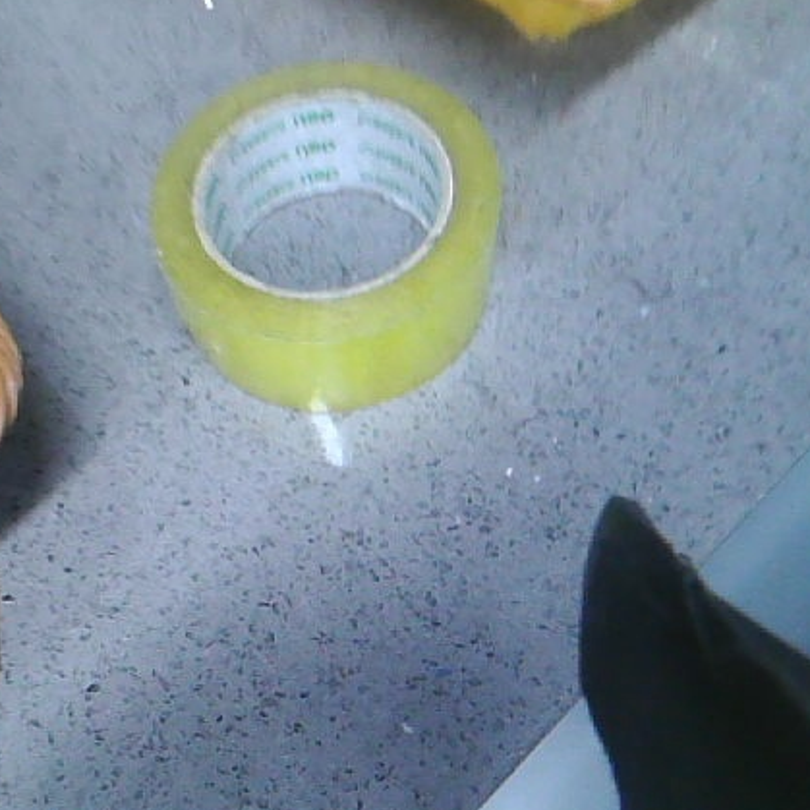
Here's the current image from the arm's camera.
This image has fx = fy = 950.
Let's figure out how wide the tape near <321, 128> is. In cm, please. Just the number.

10.4

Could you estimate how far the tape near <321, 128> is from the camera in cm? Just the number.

32.8

